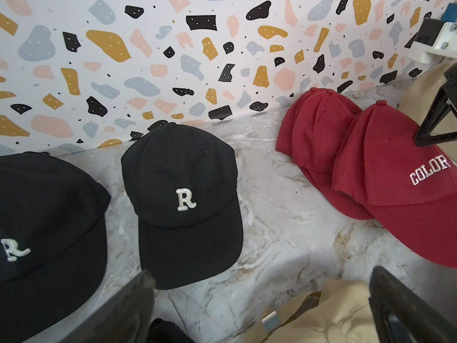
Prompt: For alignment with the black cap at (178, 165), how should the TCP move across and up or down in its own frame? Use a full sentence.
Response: To center the black cap at (178, 165) on the tool axis, the gripper moves 121 millimeters to the left and 70 millimeters down.

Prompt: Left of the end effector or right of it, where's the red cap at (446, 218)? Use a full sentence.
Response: To reach the red cap at (446, 218), the hand has to go right.

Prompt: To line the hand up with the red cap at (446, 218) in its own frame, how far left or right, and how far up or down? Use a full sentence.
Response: To center the red cap at (446, 218) on the tool axis, the gripper moves 230 millimeters to the right and 95 millimeters down.

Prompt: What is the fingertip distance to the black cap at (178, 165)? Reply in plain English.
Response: Straight-line range from the fingertips to the black cap at (178, 165): 262 millimeters.

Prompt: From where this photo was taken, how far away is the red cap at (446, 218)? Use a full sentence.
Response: The estimated depth of the red cap at (446, 218) from the camera is 266 millimeters.

